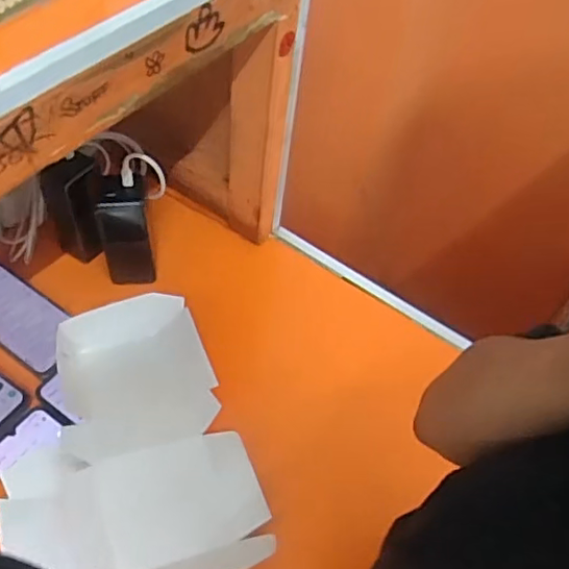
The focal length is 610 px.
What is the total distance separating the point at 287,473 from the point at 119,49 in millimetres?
393

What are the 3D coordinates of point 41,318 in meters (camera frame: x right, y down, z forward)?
(-0.278, 0.040, 0.668)

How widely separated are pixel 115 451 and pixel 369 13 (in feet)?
2.684

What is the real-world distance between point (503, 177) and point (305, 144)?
0.388 metres

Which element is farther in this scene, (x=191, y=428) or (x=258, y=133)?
(x=258, y=133)

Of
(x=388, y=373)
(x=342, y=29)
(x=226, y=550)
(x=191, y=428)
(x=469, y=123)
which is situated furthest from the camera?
(x=469, y=123)

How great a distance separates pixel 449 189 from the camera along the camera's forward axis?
1286mm

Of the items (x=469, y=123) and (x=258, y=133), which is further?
(x=469, y=123)

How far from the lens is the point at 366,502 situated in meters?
0.582

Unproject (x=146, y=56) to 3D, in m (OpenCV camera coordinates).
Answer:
(-0.101, -0.161, 0.446)

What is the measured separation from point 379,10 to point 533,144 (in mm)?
388

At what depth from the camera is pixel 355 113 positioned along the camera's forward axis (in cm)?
119.5

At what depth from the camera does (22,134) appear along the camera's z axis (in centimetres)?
38.9

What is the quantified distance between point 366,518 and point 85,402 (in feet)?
0.961

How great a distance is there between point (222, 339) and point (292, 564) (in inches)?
9.47

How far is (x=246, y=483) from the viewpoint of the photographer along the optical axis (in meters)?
0.566

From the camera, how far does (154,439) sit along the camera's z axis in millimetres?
573

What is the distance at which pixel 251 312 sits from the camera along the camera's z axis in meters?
0.698

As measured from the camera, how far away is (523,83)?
1131mm

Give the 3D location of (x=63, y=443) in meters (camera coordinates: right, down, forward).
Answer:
(-0.211, 0.151, 0.551)

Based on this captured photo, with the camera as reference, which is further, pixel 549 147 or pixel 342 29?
pixel 549 147

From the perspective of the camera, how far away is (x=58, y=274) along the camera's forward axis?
711 mm

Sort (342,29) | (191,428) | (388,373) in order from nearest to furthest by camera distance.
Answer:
1. (191,428)
2. (388,373)
3. (342,29)
